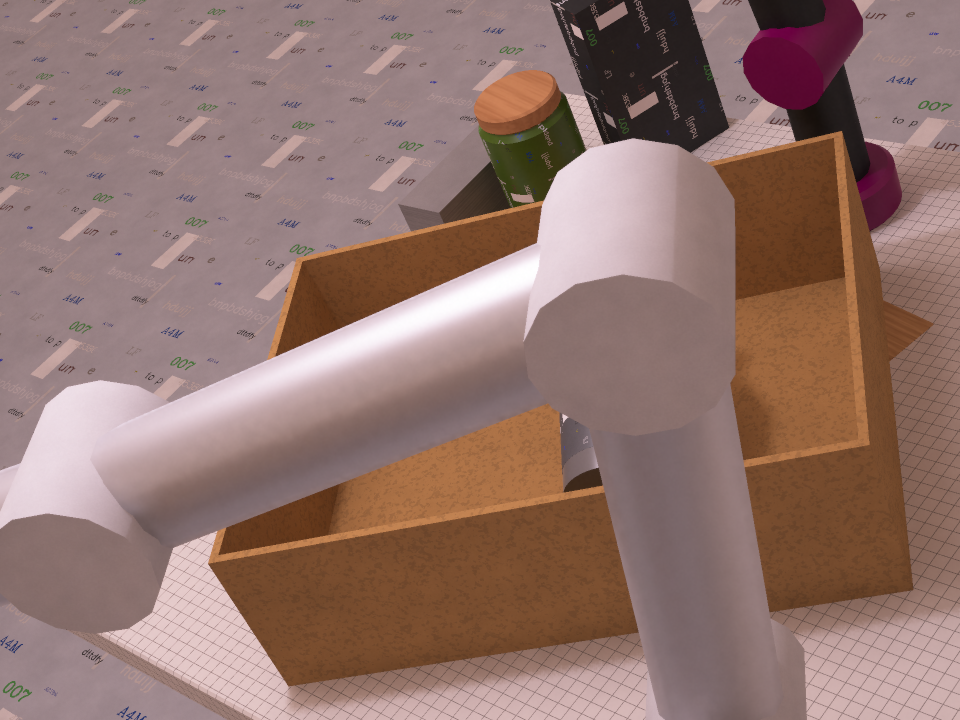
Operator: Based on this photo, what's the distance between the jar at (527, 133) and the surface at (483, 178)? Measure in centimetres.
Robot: ~8 cm.
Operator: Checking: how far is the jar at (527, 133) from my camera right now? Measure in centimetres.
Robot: ~135 cm.
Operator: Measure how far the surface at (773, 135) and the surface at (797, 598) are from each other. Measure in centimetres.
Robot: ~49 cm.
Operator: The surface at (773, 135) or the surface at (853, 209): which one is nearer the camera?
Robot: The surface at (853, 209).
